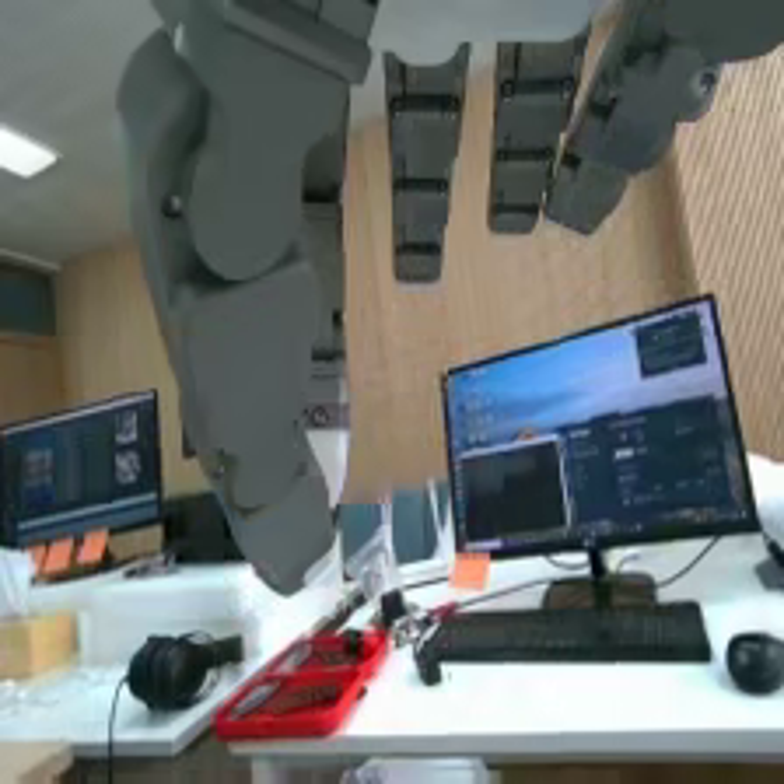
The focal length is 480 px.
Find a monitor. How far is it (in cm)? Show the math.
Position in the image: (628, 432)
Endpoints: (450, 465), (735, 413)
Span in the image = √((735 − 450)² + (465 − 413)²) = 290 px
Physical span ≈ 53.4 cm
Distance = focal length × physical span ÷ span in the image = 480 × 53.4 ÷ 290 = 88.4 cm
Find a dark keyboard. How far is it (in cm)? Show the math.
Position in the image: (663, 631)
Endpoints: (424, 641), (704, 631)
Span in the image = √((704 − 424)² + (641 − 631)²) = 280 px
Physical span ≈ 43.7 cm
Distance = focal length × physical span ÷ span in the image = 480 × 43.7 ÷ 280 = 74.9 cm
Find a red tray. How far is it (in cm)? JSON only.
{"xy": [313, 684], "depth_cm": 78.2}
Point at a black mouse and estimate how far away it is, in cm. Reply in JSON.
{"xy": [754, 659], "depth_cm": 56.8}
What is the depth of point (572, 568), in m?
1.123
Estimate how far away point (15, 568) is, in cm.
122.0
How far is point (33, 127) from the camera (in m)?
2.862
